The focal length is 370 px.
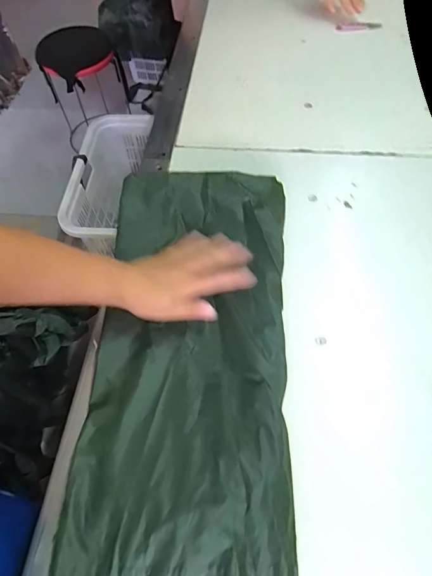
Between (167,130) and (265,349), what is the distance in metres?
0.47

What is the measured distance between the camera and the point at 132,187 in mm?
543

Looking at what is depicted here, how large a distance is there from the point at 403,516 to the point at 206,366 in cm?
31.7

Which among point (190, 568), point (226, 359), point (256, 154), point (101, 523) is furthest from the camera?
point (256, 154)

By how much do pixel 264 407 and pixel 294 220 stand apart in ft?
1.07

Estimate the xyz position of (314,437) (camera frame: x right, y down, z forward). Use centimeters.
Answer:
(15.1, 22.8, 56.2)

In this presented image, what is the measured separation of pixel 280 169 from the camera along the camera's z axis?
24.16 inches

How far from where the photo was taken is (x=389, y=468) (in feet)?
1.64

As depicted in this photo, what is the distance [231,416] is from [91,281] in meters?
0.20

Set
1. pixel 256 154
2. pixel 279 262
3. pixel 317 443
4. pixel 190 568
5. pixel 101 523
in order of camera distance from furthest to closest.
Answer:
pixel 256 154 → pixel 317 443 → pixel 279 262 → pixel 101 523 → pixel 190 568

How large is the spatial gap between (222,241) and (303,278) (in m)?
0.20

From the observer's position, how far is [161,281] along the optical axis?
42.7cm

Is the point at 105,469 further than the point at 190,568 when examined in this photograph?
Yes

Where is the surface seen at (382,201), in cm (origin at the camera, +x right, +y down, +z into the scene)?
(26.7, -13.9, 59.0)

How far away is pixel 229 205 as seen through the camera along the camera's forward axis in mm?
535

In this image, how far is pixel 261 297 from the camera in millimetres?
449

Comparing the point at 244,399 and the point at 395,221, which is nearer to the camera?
the point at 244,399

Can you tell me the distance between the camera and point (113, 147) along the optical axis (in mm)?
1545

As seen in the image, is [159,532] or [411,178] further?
[411,178]

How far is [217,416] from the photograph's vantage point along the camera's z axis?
1.267 ft

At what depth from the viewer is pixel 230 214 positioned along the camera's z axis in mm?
535

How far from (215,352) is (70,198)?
1.00 metres

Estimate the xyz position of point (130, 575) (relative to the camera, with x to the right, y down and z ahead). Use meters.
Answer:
(-0.072, 0.242, 0.309)
